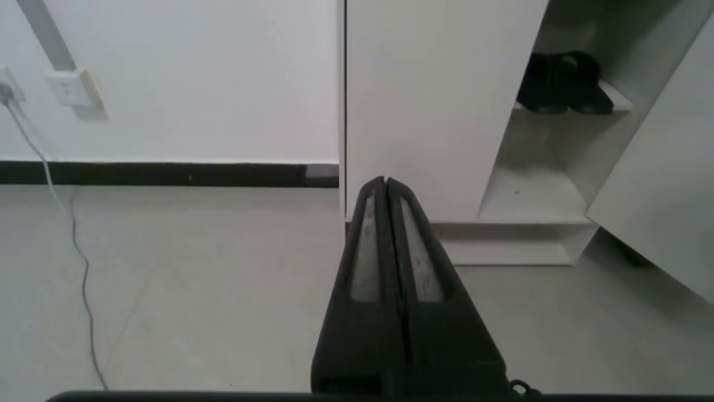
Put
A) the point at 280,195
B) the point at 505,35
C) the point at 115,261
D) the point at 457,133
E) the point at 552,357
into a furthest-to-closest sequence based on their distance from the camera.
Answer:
the point at 280,195
the point at 115,261
the point at 552,357
the point at 457,133
the point at 505,35

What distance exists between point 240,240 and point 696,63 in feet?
2.391

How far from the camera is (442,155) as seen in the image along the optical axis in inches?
19.83

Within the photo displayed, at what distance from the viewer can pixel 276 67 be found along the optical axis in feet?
2.151

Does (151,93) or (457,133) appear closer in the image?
(457,133)

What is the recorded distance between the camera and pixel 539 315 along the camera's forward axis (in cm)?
62.5

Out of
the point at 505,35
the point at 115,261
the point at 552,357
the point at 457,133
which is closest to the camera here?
the point at 505,35

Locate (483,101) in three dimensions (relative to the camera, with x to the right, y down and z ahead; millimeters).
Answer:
(158, -129, 450)

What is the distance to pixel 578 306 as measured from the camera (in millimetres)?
638

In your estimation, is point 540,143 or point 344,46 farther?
point 540,143

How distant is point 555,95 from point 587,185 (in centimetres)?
20.0

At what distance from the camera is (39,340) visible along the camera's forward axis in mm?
558

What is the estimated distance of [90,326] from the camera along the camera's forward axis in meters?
0.577

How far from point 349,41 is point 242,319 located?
1.480 feet

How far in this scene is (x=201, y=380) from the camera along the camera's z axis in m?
0.521

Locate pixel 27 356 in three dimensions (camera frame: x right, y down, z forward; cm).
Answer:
(-48.7, 22.5, 53.9)

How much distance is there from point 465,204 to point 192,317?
475 millimetres

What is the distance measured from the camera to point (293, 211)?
782 mm

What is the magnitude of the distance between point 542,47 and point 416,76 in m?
0.345

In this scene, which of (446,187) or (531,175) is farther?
(531,175)

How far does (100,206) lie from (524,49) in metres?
0.842

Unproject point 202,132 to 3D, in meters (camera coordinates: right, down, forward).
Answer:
(-0.311, -0.148, 0.742)

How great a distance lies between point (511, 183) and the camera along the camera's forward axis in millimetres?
671
